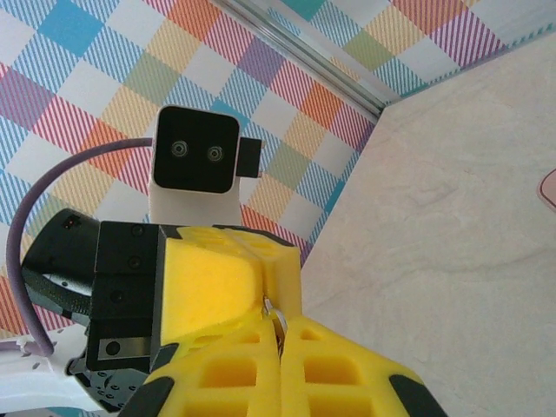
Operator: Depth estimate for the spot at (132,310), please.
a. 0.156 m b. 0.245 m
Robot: a
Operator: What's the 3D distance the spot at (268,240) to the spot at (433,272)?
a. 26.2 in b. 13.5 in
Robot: b
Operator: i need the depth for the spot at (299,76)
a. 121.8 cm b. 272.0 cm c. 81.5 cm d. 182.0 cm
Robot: c
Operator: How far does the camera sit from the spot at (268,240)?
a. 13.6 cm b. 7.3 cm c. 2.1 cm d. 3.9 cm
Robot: a
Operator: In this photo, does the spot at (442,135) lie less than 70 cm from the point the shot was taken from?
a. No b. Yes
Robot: b
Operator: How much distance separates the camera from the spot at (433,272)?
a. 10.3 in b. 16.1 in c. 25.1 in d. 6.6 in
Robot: b
